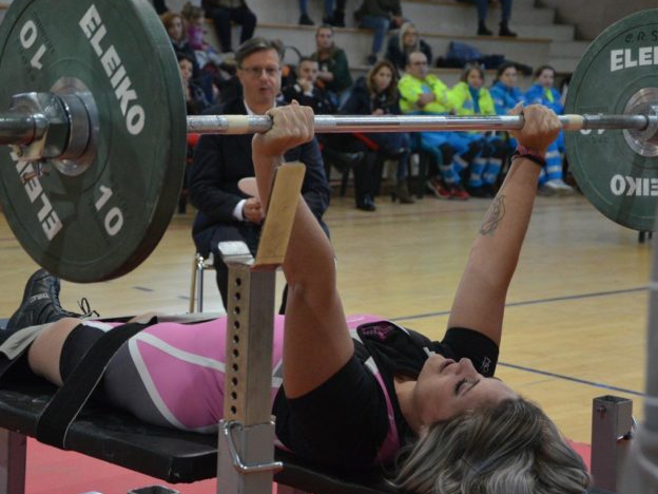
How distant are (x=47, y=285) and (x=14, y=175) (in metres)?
0.98

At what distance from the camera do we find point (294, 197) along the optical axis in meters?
1.74

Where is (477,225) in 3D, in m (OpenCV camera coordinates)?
(1.16, -0.17, 9.02)

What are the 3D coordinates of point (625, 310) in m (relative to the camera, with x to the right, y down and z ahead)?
(1.41, 0.30, 5.48)

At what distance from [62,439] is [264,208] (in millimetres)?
694

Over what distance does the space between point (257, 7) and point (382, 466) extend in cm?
986

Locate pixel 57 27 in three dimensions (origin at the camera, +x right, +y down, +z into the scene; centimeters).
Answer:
(-45, -36, 192)

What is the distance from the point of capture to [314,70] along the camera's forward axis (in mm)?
9230

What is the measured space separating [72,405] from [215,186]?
2.06 meters

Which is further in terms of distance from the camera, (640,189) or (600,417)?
(640,189)

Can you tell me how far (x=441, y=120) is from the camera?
252 cm

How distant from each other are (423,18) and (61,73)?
1147cm

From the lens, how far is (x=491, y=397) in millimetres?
2048

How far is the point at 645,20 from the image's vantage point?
310 centimetres

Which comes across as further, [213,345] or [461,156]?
[461,156]

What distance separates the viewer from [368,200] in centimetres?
975

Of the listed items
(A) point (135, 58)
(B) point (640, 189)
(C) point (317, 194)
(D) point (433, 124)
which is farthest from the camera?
(C) point (317, 194)

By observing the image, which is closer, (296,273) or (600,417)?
(296,273)

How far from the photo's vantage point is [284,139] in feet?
6.20

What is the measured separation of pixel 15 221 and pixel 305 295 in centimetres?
56

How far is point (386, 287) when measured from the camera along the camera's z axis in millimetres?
5918

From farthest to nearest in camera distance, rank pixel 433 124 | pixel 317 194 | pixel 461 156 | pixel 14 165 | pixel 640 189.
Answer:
pixel 461 156 > pixel 317 194 > pixel 640 189 > pixel 433 124 > pixel 14 165

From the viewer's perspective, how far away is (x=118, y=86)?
1.79 metres
